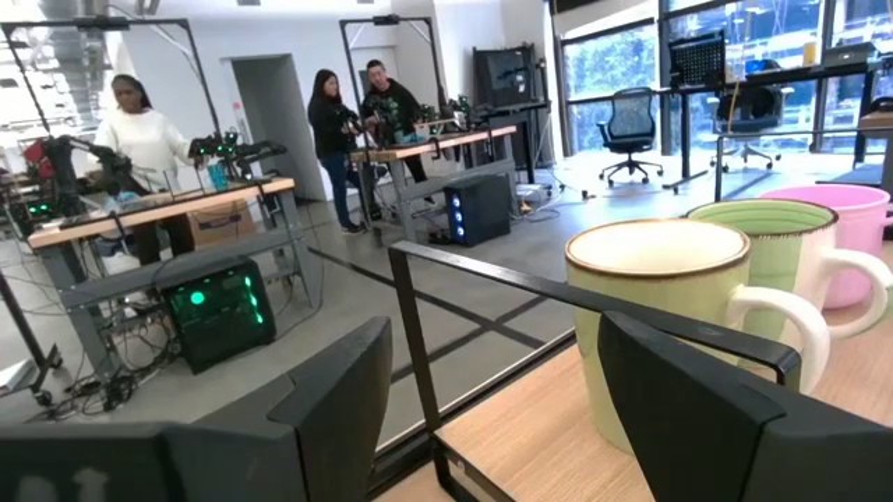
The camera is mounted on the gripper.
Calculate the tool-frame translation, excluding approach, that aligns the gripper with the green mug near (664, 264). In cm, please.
9.9cm right / 2.8cm down.
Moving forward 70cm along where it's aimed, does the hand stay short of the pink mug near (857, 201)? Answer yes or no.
No.
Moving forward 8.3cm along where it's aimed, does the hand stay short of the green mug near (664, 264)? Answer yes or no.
Yes.
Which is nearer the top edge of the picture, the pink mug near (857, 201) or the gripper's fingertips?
The pink mug near (857, 201).
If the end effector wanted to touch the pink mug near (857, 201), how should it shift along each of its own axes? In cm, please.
32.6cm right / 2.9cm down / 26.9cm forward.
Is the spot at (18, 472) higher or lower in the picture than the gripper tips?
Lower.
